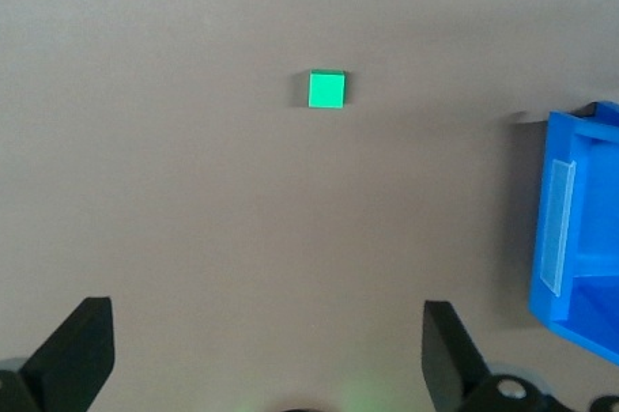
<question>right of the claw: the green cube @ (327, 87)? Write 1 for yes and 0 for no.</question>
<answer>1</answer>
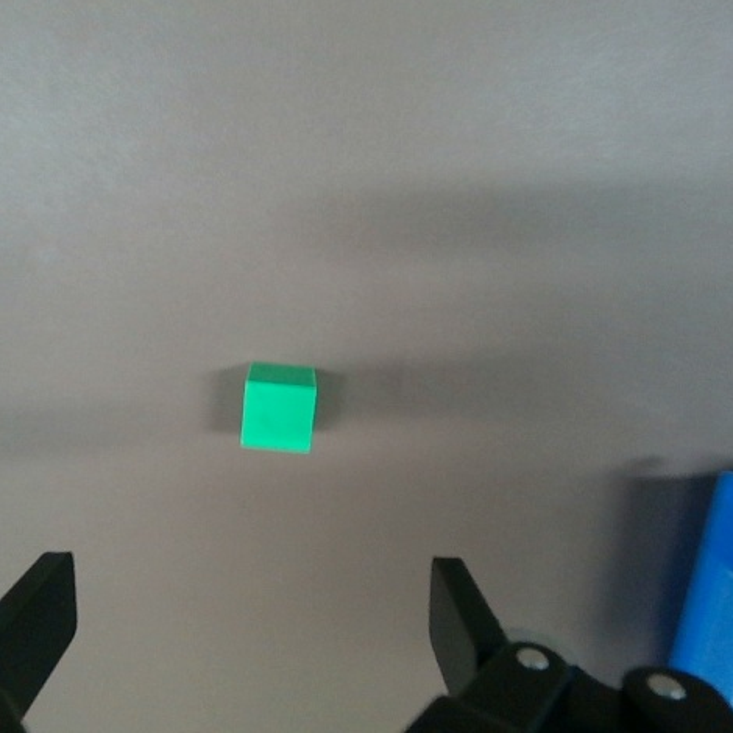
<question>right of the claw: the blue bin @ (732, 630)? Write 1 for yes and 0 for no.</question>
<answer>1</answer>
